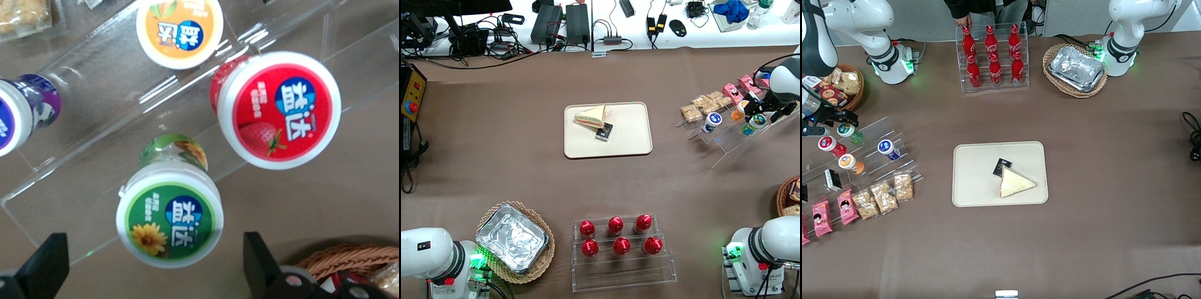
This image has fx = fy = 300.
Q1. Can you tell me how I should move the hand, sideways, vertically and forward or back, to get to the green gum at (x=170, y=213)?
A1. Head 0.006 meters right, 0.014 meters up and 0.005 meters back.

